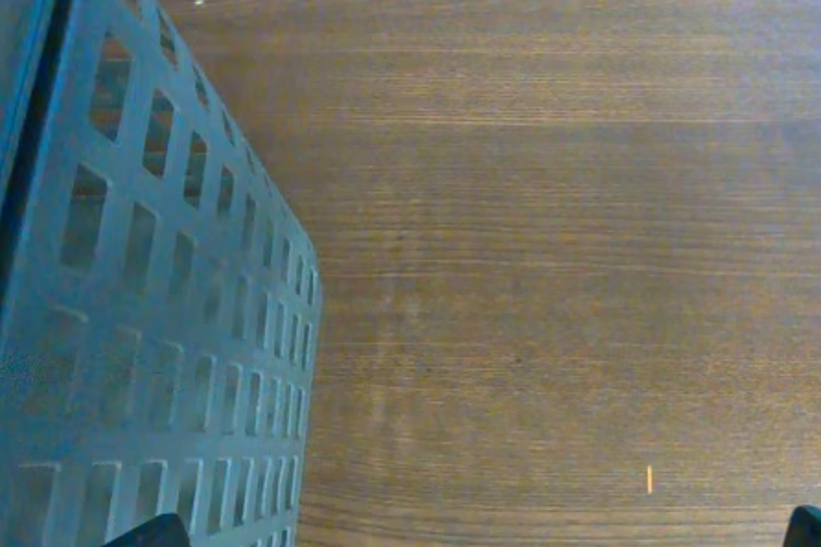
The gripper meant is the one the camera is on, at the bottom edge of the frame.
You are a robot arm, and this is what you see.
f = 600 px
How far must the end effector move forward until its tips are level with the grey plastic lattice basket at pixel [144, 389]?
(a) 5.4 centimeters
(b) 7.7 centimeters
(c) 11.1 centimeters
(d) 15.9 centimeters
-> b
Tell me whether the grey plastic lattice basket at pixel [144, 389] is left or right of the end effector.
(a) left
(b) right
-> a
